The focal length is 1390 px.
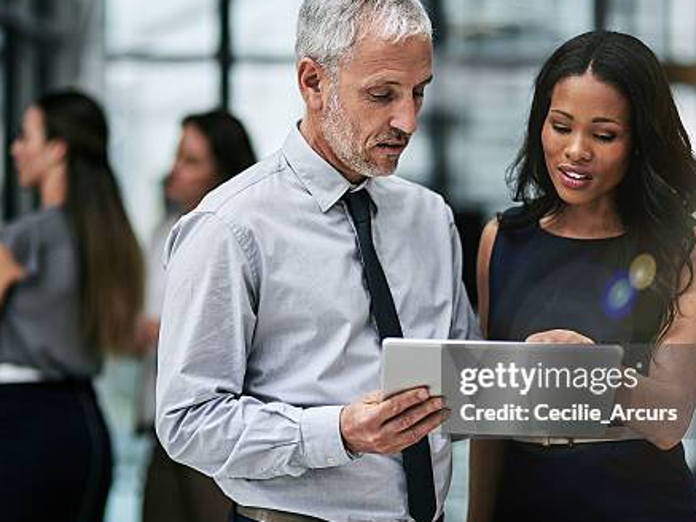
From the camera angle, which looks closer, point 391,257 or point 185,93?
point 391,257

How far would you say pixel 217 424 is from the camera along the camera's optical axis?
71.0 inches

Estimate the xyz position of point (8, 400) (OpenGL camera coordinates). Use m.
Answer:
(-0.78, -0.32, -3.22)

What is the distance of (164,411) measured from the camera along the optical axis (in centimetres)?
185

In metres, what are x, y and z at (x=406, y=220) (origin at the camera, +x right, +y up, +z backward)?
(0.09, 0.06, -2.01)

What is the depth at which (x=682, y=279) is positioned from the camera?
1949 millimetres

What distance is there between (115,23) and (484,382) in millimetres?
4717

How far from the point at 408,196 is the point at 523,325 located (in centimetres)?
25

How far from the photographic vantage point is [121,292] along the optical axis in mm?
3304

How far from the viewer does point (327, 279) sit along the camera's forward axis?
1891 millimetres

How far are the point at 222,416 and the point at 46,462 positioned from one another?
1.54 meters

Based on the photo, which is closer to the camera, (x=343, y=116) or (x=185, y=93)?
(x=343, y=116)

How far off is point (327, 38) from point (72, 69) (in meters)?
4.58

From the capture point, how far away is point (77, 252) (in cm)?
325

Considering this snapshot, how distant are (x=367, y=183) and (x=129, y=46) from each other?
448cm

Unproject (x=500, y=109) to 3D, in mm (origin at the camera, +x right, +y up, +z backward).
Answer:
(491, 489, -4483)

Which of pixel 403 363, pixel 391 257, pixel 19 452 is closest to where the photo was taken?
pixel 403 363

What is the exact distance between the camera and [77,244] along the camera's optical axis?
325 centimetres

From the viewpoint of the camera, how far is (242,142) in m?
3.35

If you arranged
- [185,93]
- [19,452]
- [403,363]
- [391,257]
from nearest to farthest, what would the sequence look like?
[403,363] → [391,257] → [19,452] → [185,93]

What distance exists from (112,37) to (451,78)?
68.9 inches

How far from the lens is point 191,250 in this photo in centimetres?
184

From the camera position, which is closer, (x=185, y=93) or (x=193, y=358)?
(x=193, y=358)
